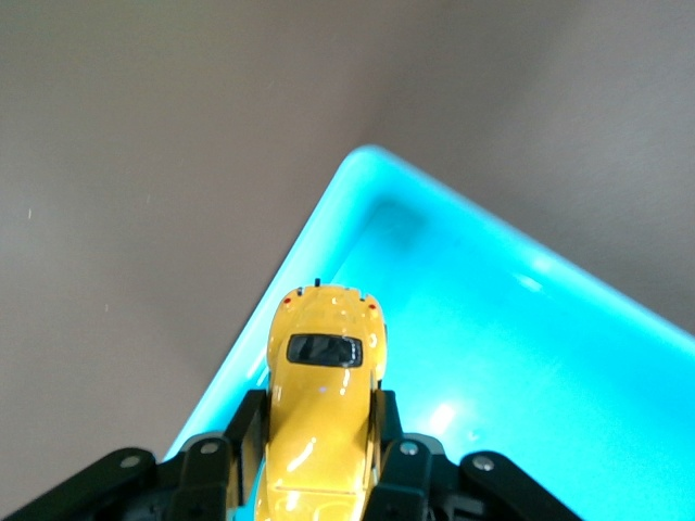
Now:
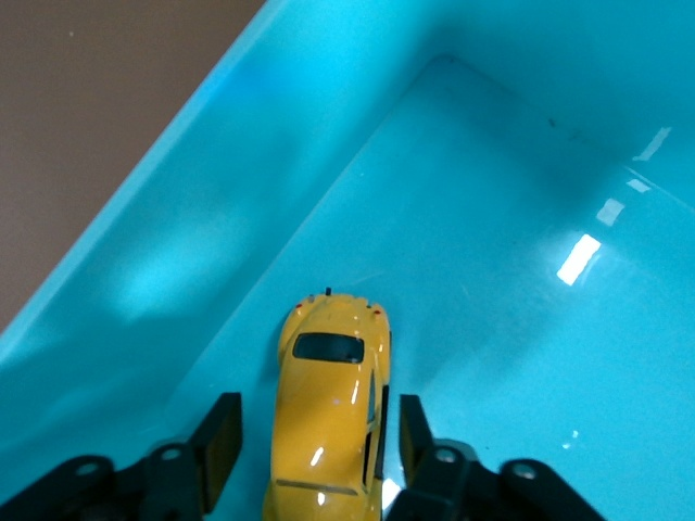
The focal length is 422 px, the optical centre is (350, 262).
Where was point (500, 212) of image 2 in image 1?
[430, 300]
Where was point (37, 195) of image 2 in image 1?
[145, 302]
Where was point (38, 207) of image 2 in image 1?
[147, 309]
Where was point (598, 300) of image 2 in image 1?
[492, 351]
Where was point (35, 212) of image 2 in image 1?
[146, 312]
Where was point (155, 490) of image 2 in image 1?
on the gripper
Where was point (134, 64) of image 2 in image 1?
[192, 213]
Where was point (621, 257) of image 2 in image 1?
[505, 325]
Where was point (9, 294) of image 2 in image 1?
[139, 364]
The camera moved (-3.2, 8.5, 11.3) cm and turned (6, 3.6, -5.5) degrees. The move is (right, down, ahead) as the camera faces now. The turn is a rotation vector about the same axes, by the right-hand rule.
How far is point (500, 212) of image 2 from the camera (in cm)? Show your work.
In image 1: (430, 300)
Lens distortion: small
Corrected for the turn = (430, 300) rotated by (-6, -3.6, 5.5) degrees = (398, 351)
Disparity in y = 351 − 212 = 139 px
Pixels from centre = 351 − 262 = 89 px
Depth = (focal length × move down − pixels from centre × move ahead) / disparity = (422 × 8.5 − 89 × 11.3) / 139 = (3587 − 1005.7) / 139 = 2581.3 / 139 = 18.6 cm
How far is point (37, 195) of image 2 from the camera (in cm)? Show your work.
In image 1: (145, 302)
Lens distortion: small
Corrected for the turn = (145, 302) rotated by (-6, -3.6, 5.5) degrees = (103, 327)
Disparity in y = 327 − 195 = 132 px
Pixels from centre = 327 − 262 = 65 px
Depth = (focal length × move down − pixels from centre × move ahead) / disparity = (422 × 8.5 − 65 × 11.3) / 132 = (3587 − 734.5) / 132 = 2852.5 / 132 = 21.6 cm
